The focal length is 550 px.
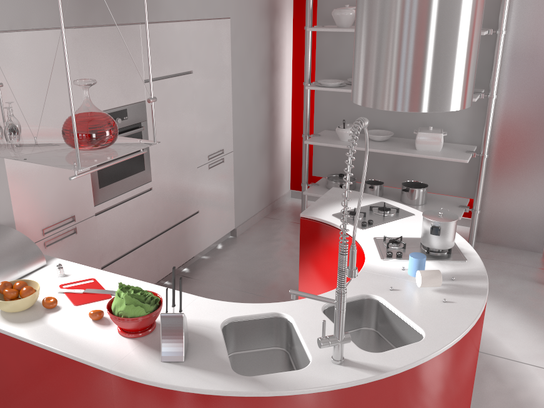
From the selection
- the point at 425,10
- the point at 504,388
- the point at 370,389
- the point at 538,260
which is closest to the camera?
the point at 370,389

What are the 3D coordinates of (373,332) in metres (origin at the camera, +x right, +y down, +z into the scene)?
(0.48, 0.61, 2.64)

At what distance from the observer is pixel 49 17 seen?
3023mm

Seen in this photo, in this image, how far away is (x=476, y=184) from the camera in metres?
4.88

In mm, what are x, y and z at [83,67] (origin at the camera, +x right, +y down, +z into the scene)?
(-1131, -820, 3300)

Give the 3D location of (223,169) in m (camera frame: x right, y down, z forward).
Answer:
(-0.44, -0.32, 4.99)

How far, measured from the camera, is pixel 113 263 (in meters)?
3.83

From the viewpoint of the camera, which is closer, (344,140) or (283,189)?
(344,140)

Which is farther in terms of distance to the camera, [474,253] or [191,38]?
[191,38]

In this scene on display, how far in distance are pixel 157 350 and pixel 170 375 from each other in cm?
17

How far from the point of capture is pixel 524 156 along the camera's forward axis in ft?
16.0

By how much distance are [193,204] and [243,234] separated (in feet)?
3.12

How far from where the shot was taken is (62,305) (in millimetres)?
2503

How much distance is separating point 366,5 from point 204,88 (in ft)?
6.66

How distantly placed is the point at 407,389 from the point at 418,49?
1.55 metres

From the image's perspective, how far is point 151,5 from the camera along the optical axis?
12.4 feet

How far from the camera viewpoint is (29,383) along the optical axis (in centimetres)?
235

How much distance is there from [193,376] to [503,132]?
3.90 metres

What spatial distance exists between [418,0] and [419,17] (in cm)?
8

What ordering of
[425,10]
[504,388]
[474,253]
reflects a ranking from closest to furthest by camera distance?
[425,10] < [474,253] < [504,388]

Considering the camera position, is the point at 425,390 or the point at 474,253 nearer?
the point at 425,390

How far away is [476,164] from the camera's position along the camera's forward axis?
5.16m

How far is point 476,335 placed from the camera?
2.49 m
